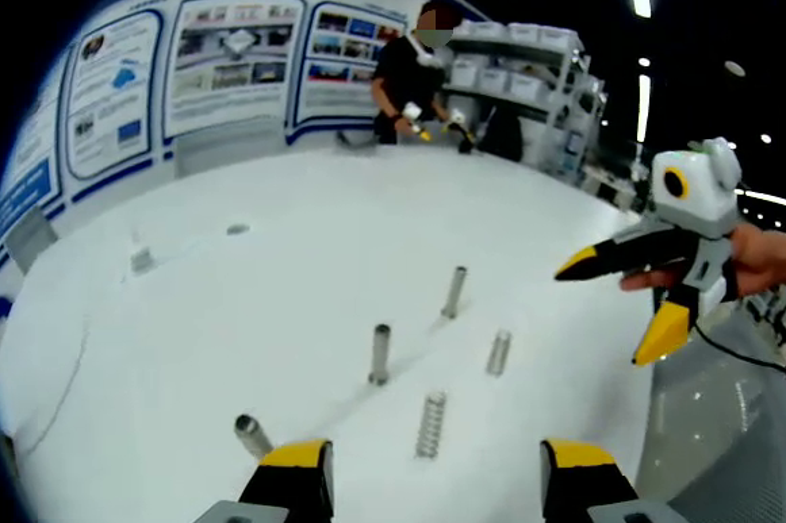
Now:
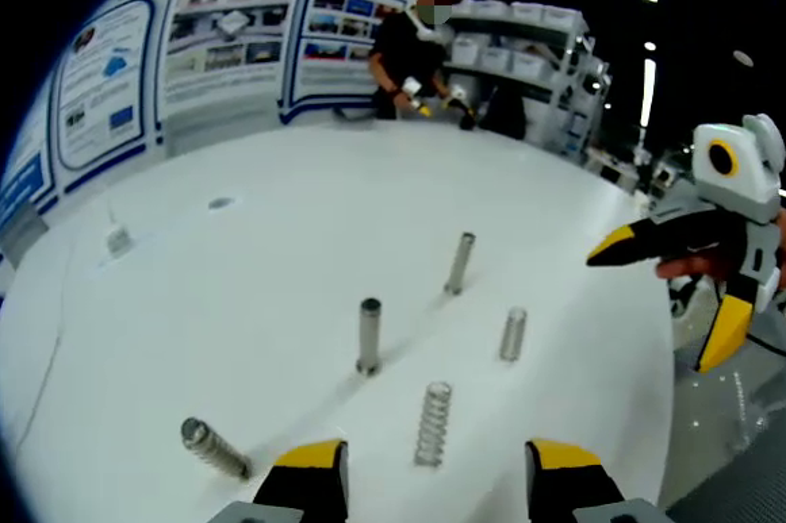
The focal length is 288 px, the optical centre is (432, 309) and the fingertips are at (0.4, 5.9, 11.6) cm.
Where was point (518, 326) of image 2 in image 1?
[504, 345]
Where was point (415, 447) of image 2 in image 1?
[417, 444]
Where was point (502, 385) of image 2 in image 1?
[490, 394]
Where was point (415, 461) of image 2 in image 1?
[417, 456]
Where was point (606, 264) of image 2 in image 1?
[572, 279]
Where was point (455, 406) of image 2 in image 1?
[450, 410]
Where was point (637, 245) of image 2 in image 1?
[600, 262]
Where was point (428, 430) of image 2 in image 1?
[427, 430]
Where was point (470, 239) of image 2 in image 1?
[463, 272]
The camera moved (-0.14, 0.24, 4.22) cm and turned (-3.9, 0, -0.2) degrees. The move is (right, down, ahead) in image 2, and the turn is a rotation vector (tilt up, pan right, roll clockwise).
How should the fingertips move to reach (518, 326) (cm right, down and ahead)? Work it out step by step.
Match in image 1: (504, 345)
Lens distortion: small
With the camera's turn undone = (504, 345) rotated by (3.9, 0, 0.2) degrees = (503, 325)
Parallax in x = 503 - 518 = -15 px
Pixels from centre = 503 - 432 = 71 px
Depth = (focal length × move right - pixels from centre × move ahead) / parallax = (288 × (-0.14) - 71 × 4.22) / (-15) = (-40.32 - 299.62) / (-15) = -339.94 / (-15) = 22.7 cm
Right of the camera ≈ 7.1 cm
Down from the camera ≈ 1.4 cm
Offset = (right, down, depth) - fingertips = (7.1, 1.4, 22.7) - (0.4, 5.9, 11.6) = (6.7, -4.5, 11.1) cm
If I closed now, would that point be between the fingertips? no
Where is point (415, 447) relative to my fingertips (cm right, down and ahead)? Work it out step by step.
Match in image 1: (417, 444)
Lens distortion: small
With the camera's turn undone = (417, 444) rotated by (3.9, 0, 0.2) degrees = (417, 421)
Parallax in y = 421 - 447 = -26 px
Pixels from centre = 421 - 309 = 112 px
Depth = (focal length × move down - pixels from centre × move ahead) / parallax = (288 × 0.24 - 112 × 4.22) / (-26) = (69.12 - 472.64) / (-26) = -403.52 / (-26) = 15.5 cm
Right of the camera ≈ -1.0 cm
Down from the camera ≈ 8.1 cm
Offset = (right, down, depth) - fingertips = (-1.0, 8.1, 15.5) - (0.4, 5.9, 11.6) = (-1.4, 2.2, 3.9) cm
If I closed now, would that point be between the fingertips? no
